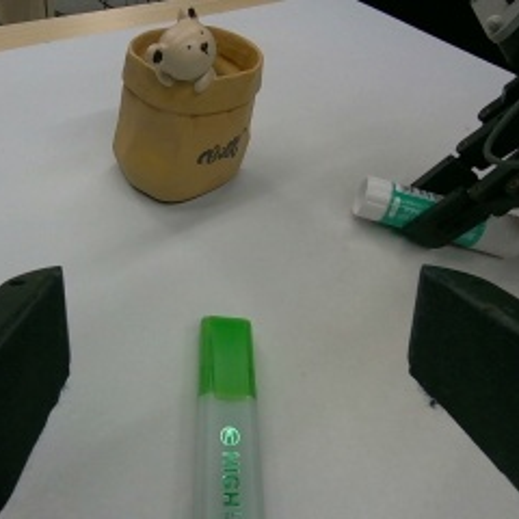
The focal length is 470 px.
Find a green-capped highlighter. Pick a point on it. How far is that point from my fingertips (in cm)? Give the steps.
Where the fingertips would meet: at (242, 291), depth ≈ 11.4 cm
Green-capped highlighter: at (228, 500), depth ≈ 16.2 cm
Ahead = object depth − fingertip depth = 16.2 − 11.4 = 4.8 cm
Right of the fingertips ≈ -0.1 cm
Down from the fingertips ≈ 7.6 cm
Distance = √(ahead² + right² + down²) = √(4.8² + (-0.1)² + 7.6²) = 9.0 cm
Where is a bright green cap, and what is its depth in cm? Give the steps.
Pixel: (228, 349)
Opposite edges: (200, 357), (251, 357)
Size in the image = 251 − 200 = 51 px
True size ≈ 2.2 cm
Depth = focal length × true size ÷ size in the image = 470 × 2.2 ÷ 51 = 20.3 cm
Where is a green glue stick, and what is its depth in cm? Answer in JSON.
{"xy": [390, 204], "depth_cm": 27.7}
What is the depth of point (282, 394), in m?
0.208
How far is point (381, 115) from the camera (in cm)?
39.5
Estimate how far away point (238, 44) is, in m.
0.277
